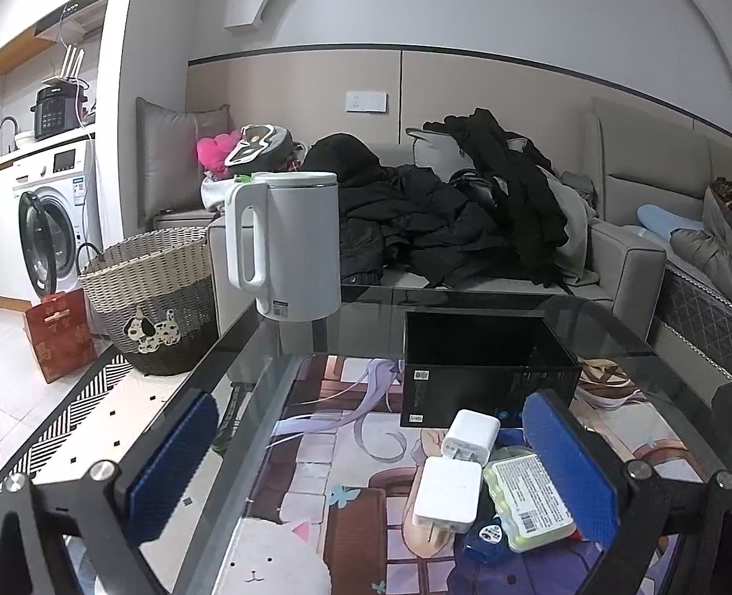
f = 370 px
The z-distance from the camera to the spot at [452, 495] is 0.23m.
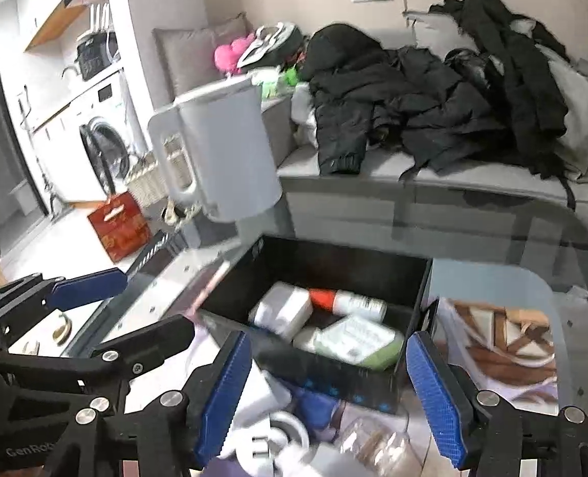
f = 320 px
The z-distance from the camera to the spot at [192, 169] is 0.49m.
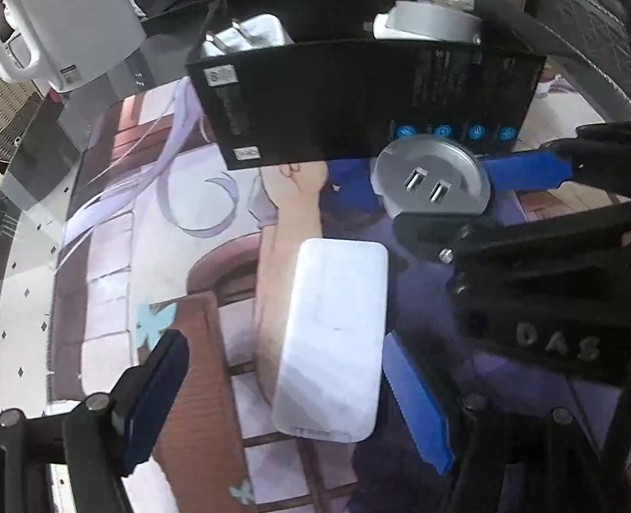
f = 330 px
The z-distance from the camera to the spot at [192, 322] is 0.14m.
